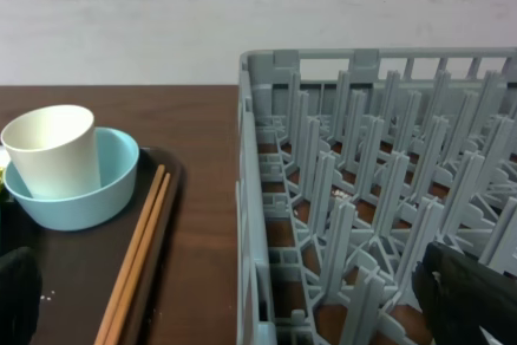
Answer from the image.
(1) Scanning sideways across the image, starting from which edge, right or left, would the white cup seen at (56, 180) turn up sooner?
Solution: Left.
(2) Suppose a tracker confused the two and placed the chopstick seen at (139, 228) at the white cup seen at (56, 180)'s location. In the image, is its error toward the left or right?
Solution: Left.
